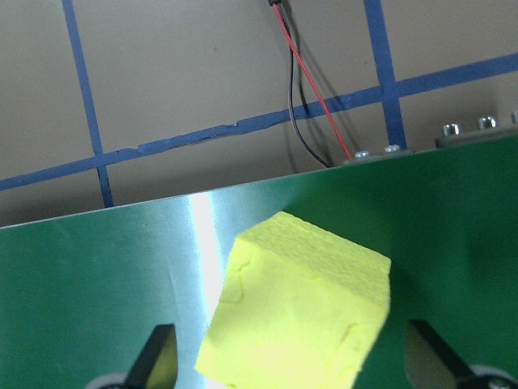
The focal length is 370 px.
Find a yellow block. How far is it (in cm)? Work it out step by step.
Position in the image: (299, 318)
Edges: (223, 289), (376, 337)
Size in the image = √((376 - 223)² + (337 - 289)²) = 160 px
True size ≈ 5.5 cm
Distance = focal length · true size / size in the image = 370 · 5.5 / 160 = 12.7 cm
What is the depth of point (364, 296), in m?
0.124
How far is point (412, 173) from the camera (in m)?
0.174
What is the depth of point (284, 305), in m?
0.132
